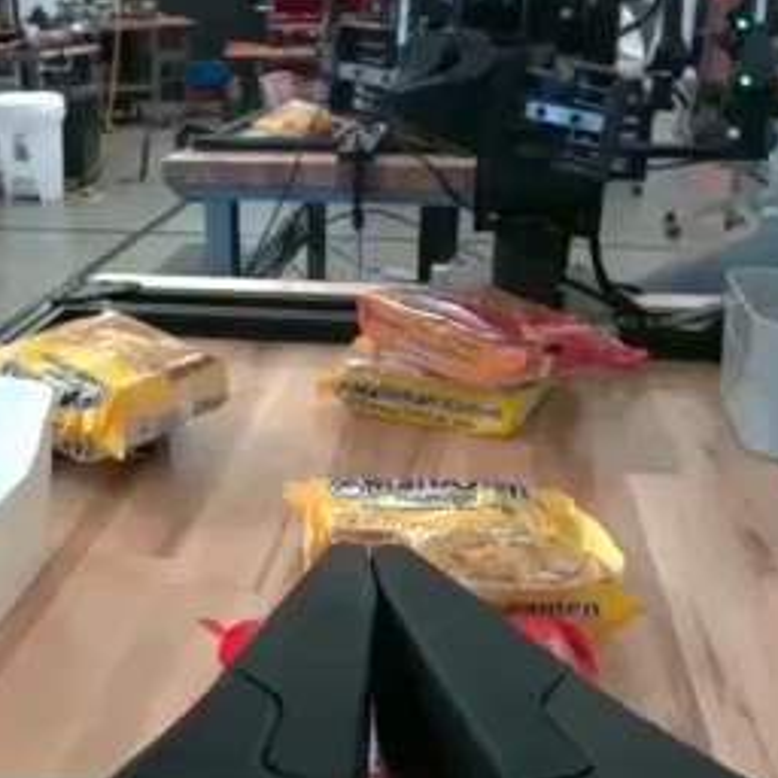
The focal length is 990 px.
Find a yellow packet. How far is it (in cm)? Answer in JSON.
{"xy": [387, 387], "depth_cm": 61.3}
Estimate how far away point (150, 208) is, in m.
5.51
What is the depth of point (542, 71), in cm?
53.3
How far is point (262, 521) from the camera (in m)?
0.50
